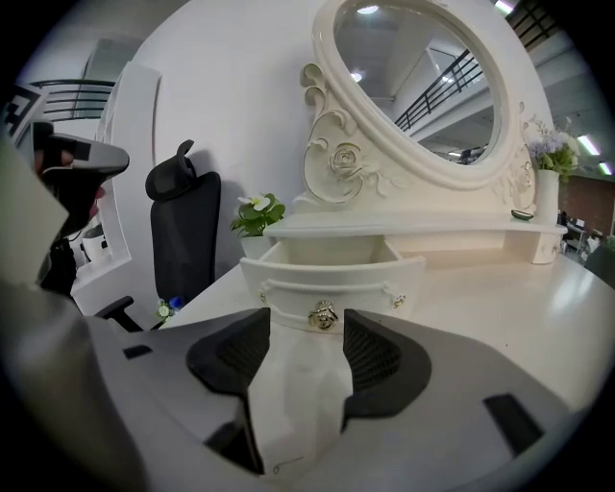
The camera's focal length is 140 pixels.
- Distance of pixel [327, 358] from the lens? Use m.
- About 0.115 m
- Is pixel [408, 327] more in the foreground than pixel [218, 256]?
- Yes
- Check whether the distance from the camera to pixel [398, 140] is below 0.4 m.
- Yes
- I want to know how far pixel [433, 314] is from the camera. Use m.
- About 0.130 m
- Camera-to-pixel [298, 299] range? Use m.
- About 0.116 m
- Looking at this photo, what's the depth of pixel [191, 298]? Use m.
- About 0.381 m
